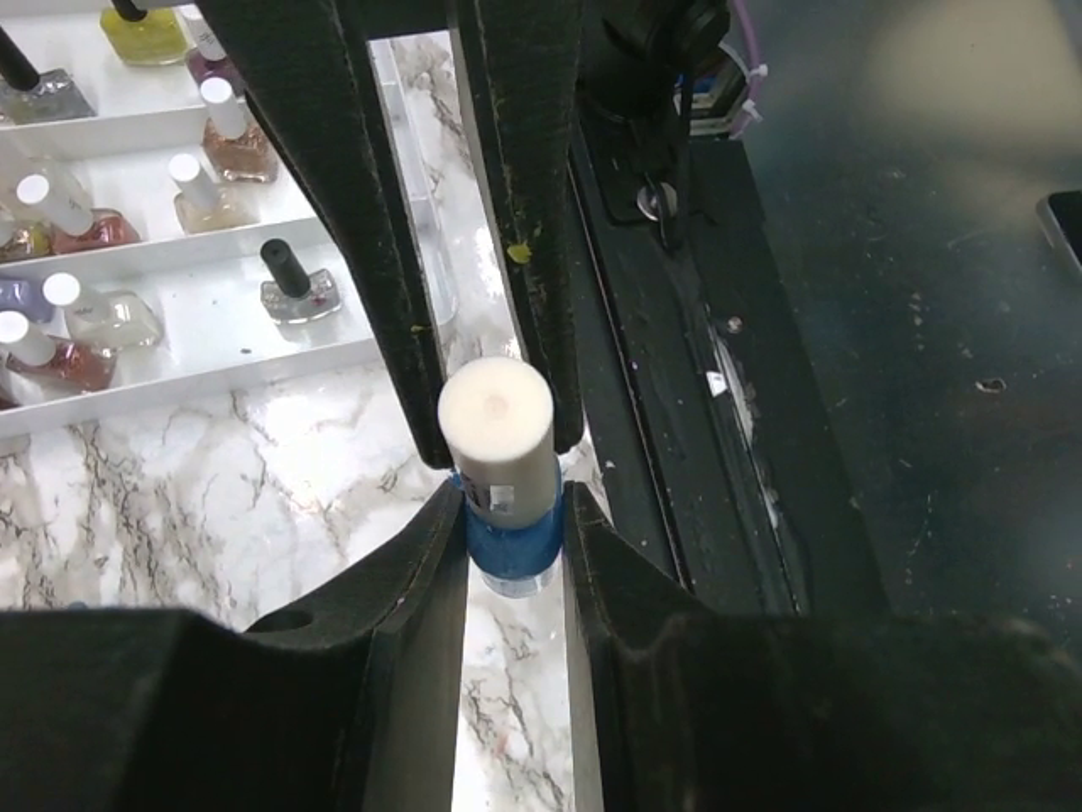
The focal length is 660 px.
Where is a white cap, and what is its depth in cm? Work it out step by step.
Position in the image: (215, 92)
Endpoints: (209, 78), (237, 137)
Apparent span = √((237 − 209)² + (137 − 78)²) = 65 px
Physical span ≈ 3.3 cm
Depth = focal length × physical span / apparent span = 660 × 3.3 / 65 = 33.5 cm
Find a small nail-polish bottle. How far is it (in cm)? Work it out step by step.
Position in the image: (43, 356)
Endpoints: (41, 377), (59, 339)
Apparent span = √((59 − 41)² + (377 − 339)²) = 42 px
Physical span ≈ 2.1 cm
Depth = focal length × physical span / apparent span = 660 × 2.1 / 42 = 33.0 cm
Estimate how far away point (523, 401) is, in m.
0.086
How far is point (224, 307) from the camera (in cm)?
38.1
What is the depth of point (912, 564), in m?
0.424
